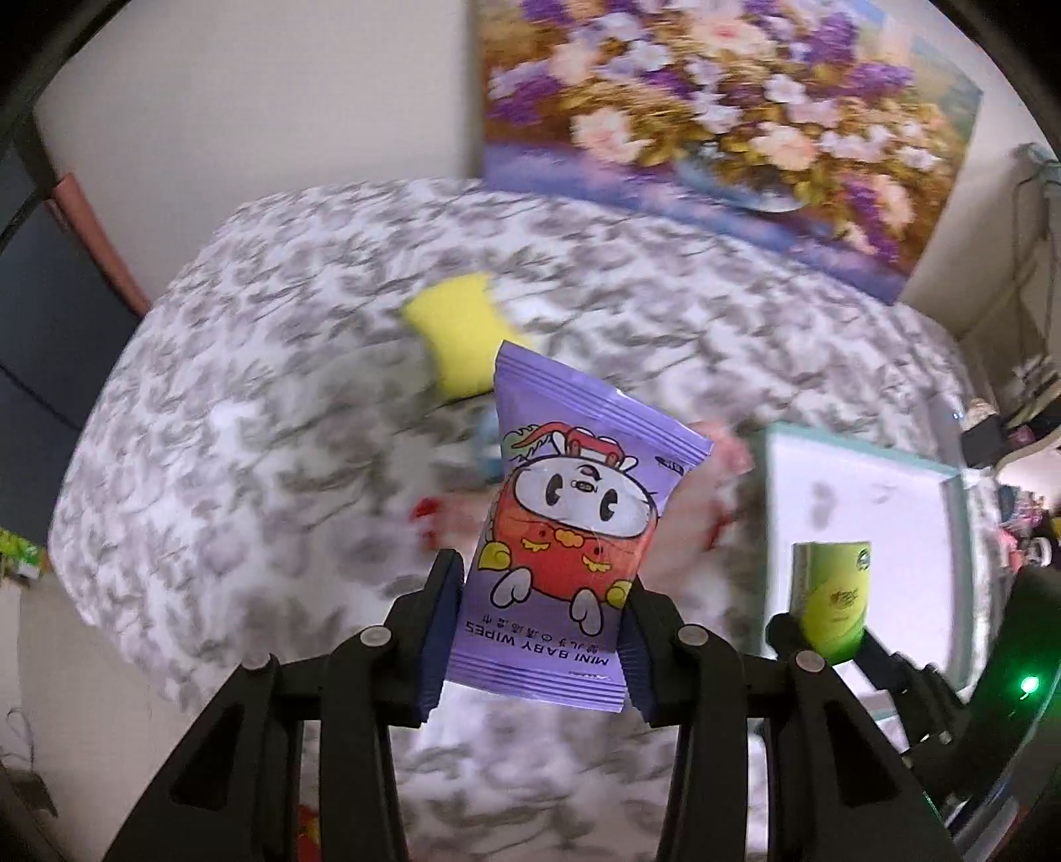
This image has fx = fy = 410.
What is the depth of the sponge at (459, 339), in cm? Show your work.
True size ≈ 6.5 cm
Edges: (430, 354), (504, 317)
Size in pixels = √((504 − 430)² + (354 − 317)²) = 83 px
Distance from the camera = focal length × true size ÷ size in pixels = 410 × 6.5 ÷ 83 = 32.1 cm
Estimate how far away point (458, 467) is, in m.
0.298
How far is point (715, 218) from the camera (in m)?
0.398
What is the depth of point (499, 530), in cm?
10.2
